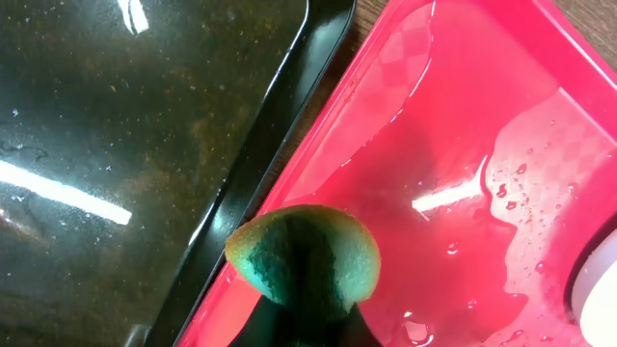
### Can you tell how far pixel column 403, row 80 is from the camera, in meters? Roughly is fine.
0.16 m

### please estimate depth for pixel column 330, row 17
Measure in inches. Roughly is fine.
6 in

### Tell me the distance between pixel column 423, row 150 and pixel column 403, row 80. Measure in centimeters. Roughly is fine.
4 cm

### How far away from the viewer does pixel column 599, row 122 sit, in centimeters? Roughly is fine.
19 cm

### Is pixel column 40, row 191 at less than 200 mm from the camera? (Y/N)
Y

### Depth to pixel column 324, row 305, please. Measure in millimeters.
68 mm

